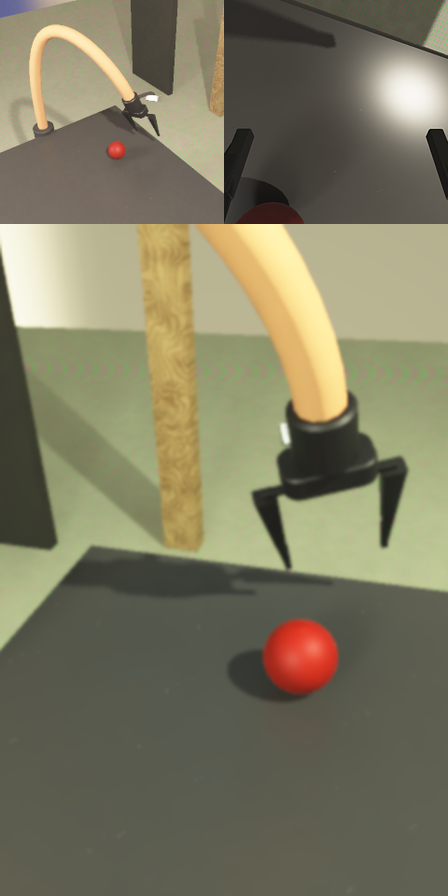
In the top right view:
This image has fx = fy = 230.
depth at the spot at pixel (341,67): 16.8 cm
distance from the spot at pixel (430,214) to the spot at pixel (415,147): 11.7 cm
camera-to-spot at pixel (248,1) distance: 13.7 cm
